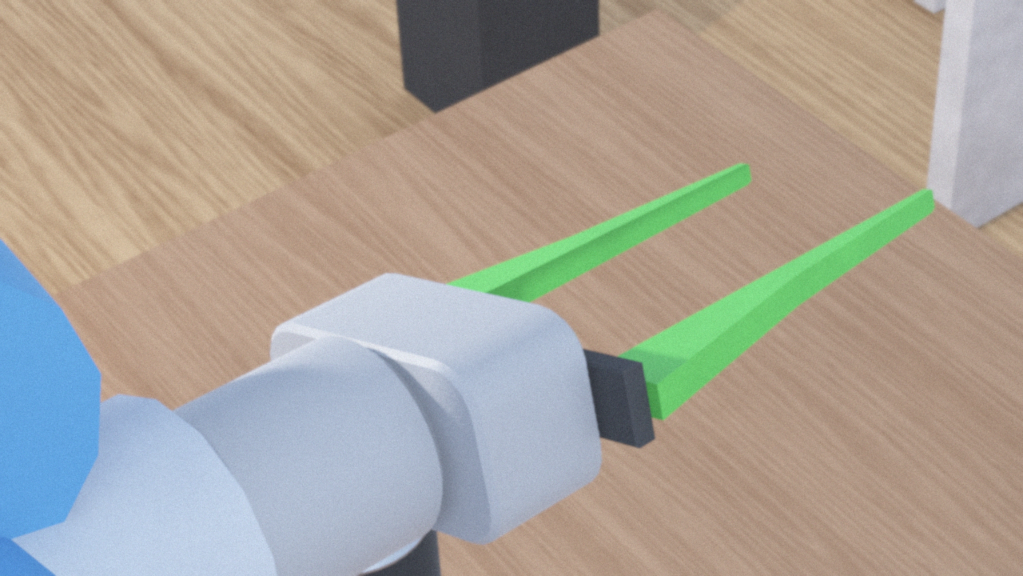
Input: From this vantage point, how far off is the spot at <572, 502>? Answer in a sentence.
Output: Along the camera's viewing axis, the spot at <572, 502> is 85cm out.
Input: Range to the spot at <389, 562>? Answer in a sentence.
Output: The camera sees the spot at <389, 562> at a depth of 65cm.
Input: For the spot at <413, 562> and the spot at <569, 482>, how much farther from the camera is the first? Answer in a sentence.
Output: The camera's distance to the spot at <413, 562> is greater than its distance to the spot at <569, 482> by 19cm.
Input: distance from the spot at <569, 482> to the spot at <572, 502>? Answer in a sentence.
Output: The spot at <569, 482> and the spot at <572, 502> sit about 37cm from each other.
